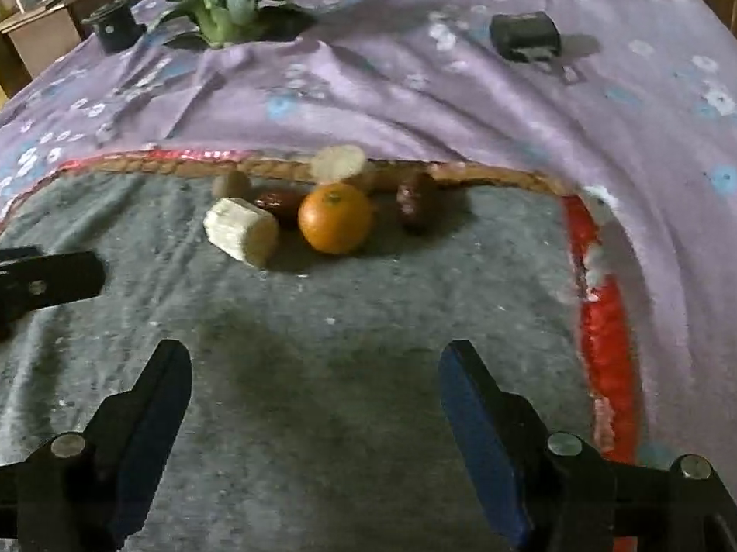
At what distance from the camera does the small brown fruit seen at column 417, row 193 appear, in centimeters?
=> Somewhere near 21.6 cm.
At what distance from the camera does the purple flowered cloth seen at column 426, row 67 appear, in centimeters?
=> Somewhere near 34.0 cm.
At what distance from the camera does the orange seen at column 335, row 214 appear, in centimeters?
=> Somewhere near 21.0 cm.
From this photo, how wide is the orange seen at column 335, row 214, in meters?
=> I'd estimate 0.034 m.
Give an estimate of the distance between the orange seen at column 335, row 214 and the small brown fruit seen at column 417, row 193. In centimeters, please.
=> Looks like 4.0 cm.
